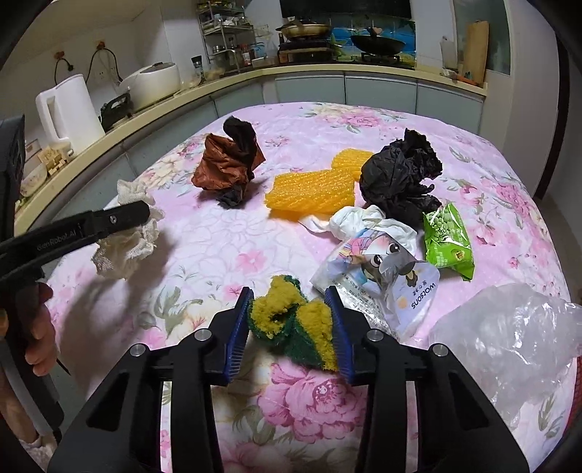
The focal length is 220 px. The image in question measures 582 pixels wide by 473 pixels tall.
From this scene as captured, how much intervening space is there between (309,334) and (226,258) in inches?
3.98

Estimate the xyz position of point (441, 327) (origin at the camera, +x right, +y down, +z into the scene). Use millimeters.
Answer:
(96, 56, 110)

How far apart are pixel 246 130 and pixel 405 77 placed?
104.9cm

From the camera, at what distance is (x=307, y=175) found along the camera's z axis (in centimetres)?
21.2

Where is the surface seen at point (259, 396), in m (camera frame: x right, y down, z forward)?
(-0.016, 0.085, 0.098)

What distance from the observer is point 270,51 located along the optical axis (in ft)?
3.80

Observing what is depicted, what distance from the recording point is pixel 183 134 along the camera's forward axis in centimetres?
62.0

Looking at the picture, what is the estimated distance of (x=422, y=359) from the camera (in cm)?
6.5

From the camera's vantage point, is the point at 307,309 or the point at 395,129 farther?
the point at 395,129

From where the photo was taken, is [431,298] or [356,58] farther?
[356,58]

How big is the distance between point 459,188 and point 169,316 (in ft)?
1.01

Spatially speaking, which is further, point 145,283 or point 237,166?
point 237,166

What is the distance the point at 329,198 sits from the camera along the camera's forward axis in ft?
0.58

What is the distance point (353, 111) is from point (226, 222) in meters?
0.36

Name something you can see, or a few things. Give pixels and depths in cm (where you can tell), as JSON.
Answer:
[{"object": "green snack packet", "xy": [449, 240], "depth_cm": 13.0}, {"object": "yellow-and-green sponge", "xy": [295, 324], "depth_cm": 10.3}, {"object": "brown wrapper", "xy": [226, 164], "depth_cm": 20.4}, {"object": "clear plastic bag", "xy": [509, 342]}, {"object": "black crumpled bag", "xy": [400, 175], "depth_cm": 14.2}, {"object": "printed pouch", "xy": [386, 277], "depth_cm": 11.1}]

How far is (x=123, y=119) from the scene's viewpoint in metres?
0.66

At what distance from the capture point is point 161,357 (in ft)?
0.22

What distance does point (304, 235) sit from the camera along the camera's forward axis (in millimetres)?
183
